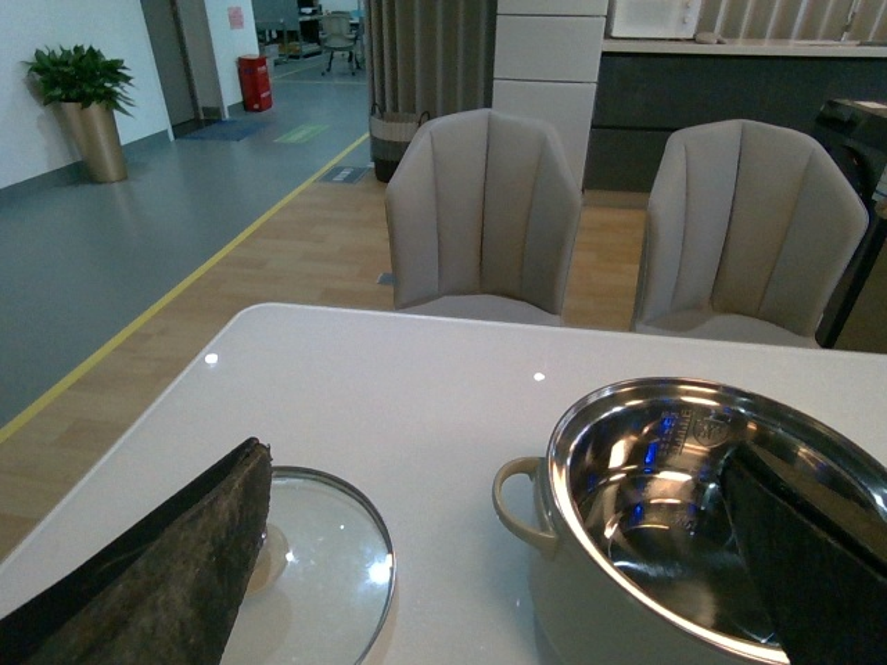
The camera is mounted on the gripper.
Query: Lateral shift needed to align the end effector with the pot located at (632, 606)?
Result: Right: 9.7 centimetres
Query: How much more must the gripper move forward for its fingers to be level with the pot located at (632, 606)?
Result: 11.3 centimetres
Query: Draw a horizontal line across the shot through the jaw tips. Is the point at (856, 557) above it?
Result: No
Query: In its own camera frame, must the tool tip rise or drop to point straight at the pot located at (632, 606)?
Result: Down
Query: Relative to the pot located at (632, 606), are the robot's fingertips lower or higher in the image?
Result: Higher
